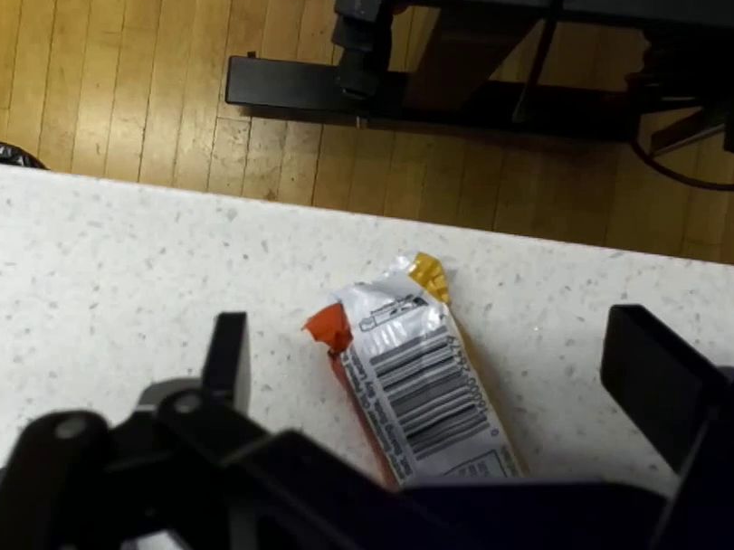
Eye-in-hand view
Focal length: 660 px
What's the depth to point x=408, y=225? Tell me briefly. Point x=408, y=225 lies at roughly 21.3 centimetres from the camera.
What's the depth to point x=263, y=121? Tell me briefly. Point x=263, y=121 lies at roughly 106.9 centimetres from the camera.
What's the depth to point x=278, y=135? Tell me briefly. Point x=278, y=135 lies at roughly 107.1 centimetres from the camera.
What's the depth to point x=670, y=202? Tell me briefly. Point x=670, y=202 lies at roughly 108.7 centimetres from the camera.
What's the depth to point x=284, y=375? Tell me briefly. Point x=284, y=375 lies at roughly 21.5 centimetres from the camera.
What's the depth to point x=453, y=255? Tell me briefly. Point x=453, y=255 lies at roughly 21.4 centimetres from the camera.
